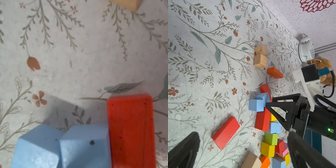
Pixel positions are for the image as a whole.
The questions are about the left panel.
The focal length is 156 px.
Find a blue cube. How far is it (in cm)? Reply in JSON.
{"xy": [86, 153], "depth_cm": 9.4}
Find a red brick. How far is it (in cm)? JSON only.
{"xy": [131, 141], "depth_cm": 10.3}
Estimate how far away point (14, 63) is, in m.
0.125
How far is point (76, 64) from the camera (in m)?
0.118
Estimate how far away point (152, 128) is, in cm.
10.0
